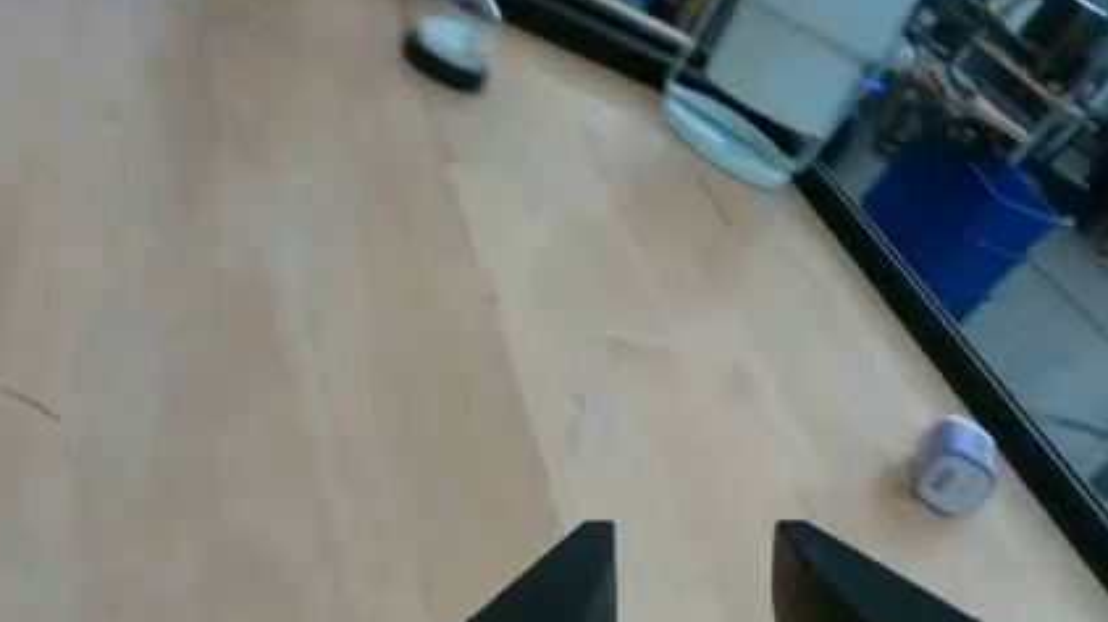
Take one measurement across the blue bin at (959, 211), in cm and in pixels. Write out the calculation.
Real span ≈ 59.0 cm
Edges: (897, 155), (1010, 268)
Apparent span = √((1010 - 897)² + (268 - 155)²) = 160 px
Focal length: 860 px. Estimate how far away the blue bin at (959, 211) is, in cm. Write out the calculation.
Depth = focal length × real span / apparent span = 860 × 59.0 / 160 = 317.1 cm
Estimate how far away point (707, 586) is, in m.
0.261
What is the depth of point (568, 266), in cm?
36.0
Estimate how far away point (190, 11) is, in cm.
34.8
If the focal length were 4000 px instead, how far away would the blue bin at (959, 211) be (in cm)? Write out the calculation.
Depth = focal length × real span / apparent span = 4000 × 59.0 / 160 = 1475.0 cm
